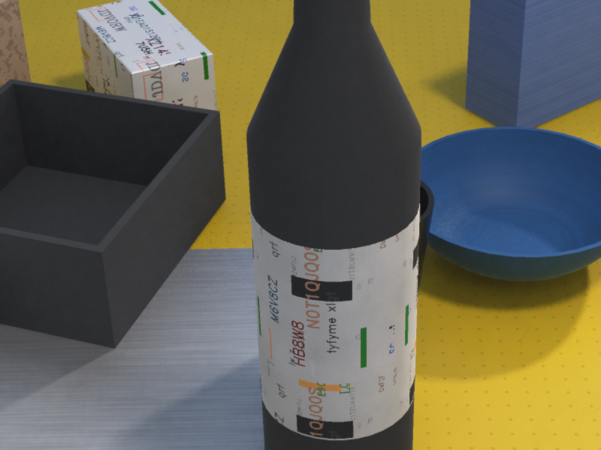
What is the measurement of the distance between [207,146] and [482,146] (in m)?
0.18

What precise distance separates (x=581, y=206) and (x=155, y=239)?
272mm

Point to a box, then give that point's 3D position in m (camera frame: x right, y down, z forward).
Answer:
[145, 55], at (-0.107, -0.117, 0.894)

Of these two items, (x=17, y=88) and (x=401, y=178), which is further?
(x=17, y=88)

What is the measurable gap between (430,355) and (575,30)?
30.6cm

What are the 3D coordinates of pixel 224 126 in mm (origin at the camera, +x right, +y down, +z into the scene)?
(-56, -72, 954)

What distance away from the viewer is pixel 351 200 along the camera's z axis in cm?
53.9

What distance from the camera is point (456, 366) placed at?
72.2 centimetres

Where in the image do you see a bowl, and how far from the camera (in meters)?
[514, 202], 0.847 meters

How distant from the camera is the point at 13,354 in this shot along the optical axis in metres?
0.74

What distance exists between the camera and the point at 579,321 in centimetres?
75.2

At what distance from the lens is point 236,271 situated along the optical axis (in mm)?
797

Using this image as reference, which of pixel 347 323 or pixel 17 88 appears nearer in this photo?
pixel 347 323

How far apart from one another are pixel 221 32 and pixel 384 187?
1.878 ft

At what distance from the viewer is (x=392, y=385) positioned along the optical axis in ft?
1.99

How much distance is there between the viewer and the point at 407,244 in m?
0.57

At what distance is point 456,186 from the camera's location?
84.5 centimetres

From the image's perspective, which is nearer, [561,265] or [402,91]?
[402,91]

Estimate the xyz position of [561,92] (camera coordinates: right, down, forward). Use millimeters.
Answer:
(188, -96, 938)
